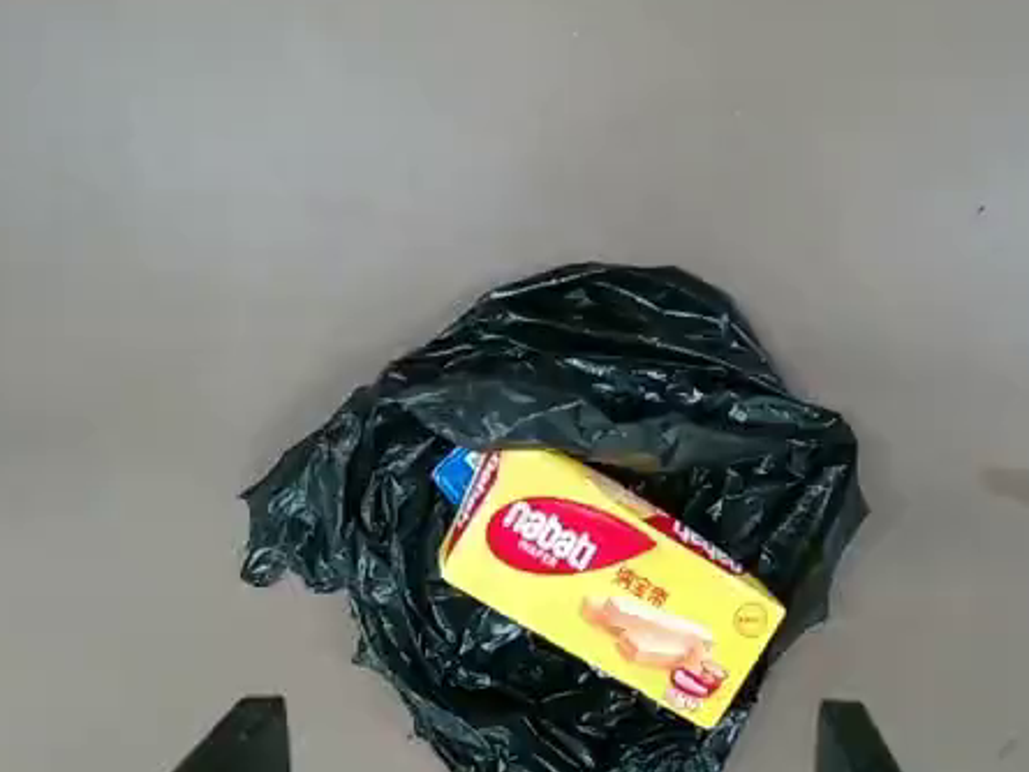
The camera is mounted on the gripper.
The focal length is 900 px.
**Find the distance between the black bag and the camera. Reply in plain English.**
Roughly 571 mm from the viewpoint.

**Tell me if the black bag would slide into a 800 mm opening without touching the sides. Reply YES or NO.**
YES

